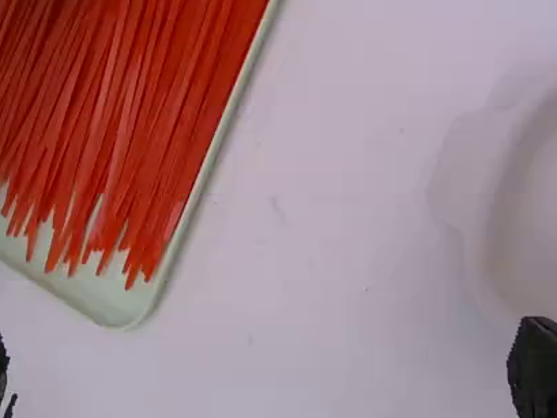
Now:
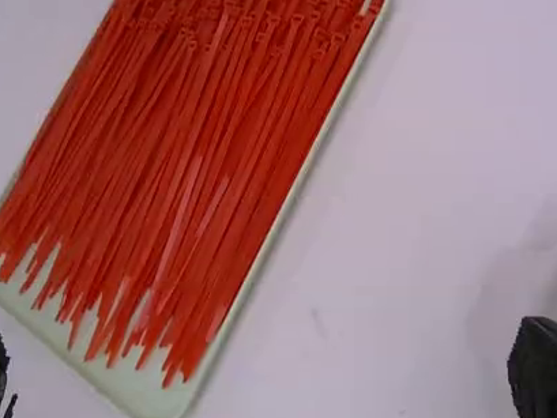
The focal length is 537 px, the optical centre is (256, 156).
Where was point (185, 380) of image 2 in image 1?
[147, 280]
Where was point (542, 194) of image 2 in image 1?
[505, 51]
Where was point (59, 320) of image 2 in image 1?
[12, 234]
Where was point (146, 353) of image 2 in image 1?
[105, 258]
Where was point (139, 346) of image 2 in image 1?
[98, 252]
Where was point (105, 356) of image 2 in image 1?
[65, 265]
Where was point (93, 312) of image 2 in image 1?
[48, 223]
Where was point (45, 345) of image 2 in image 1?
[3, 261]
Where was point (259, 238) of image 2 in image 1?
[211, 128]
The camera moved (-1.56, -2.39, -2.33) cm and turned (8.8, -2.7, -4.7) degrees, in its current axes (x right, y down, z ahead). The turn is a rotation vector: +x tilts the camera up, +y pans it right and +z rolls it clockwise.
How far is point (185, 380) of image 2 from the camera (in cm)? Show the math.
In image 1: (147, 280)
Lens distortion: small
Without the rotation = (147, 280) rotated by (-8.8, 2.7, 4.7) degrees = (155, 360)
Shift in x = 155 - 185 = -30 px
Pixels from centre = 155 - 256 = -101 px
Depth = (focal length · move right - pixels from centre · move ahead) / shift = (537 · (-1.56) - (-101) · (-2.33)) / (-30) = (-837.72 - 235.33) / (-30) = -1073.05 / (-30) = 35.8 cm
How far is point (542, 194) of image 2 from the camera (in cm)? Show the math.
In image 1: (505, 51)
Lens distortion: small
Without the rotation = (505, 51) rotated by (-8.8, 2.7, 4.7) degrees = (537, 155)
Shift in y = 155 - 194 = -39 px
Pixels from centre = 155 - 156 = -1 px
Depth = (focal length · move down - pixels from centre · move ahead) / shift = (537 · (-2.39) - (-1) · (-2.33)) / (-39) = (-1283.43 - 2.33) / (-39) = -1285.76 / (-39) = 33.0 cm
